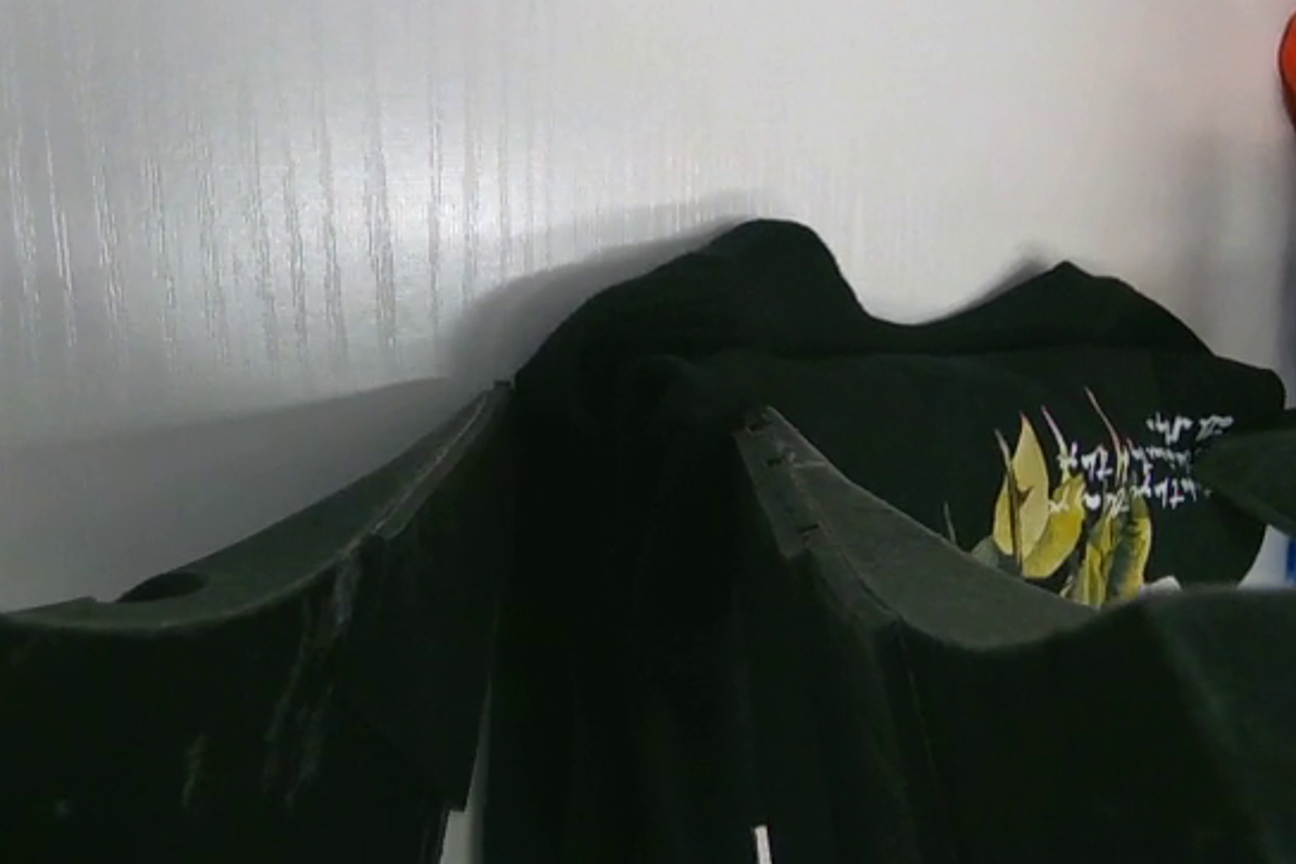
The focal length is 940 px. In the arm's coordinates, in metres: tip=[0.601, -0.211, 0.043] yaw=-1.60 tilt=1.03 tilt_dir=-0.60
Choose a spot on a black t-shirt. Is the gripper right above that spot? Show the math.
Black t-shirt: pixel (835, 348)
Going straight down, the gripper lands at: (609, 428)
Offset right in the image: about 0.065 m
Offset up in the image: about 0.008 m
Image right, in the arm's axes = (cos(yaw), sin(yaw)) = (cos(-1.60), sin(-1.60)) = (-0.029, -1.000)
Image up, in the arm's axes = (-sin(yaw), cos(yaw)) = (1.000, -0.029)
Move = offset right * image right + offset up * image up = 0.065 * (-0.029, -1.000) + 0.008 * (1.000, -0.029) = (0.006, -0.065) m
Target = tip + move = (0.601, -0.211) + (0.006, -0.065) = (0.607, -0.276) m
Distance to move = sqrt(0.006^2 + (-0.065)^2) = 0.065 m
Lined up (within 0.02 m)? 0.065 >= 0.02, so no
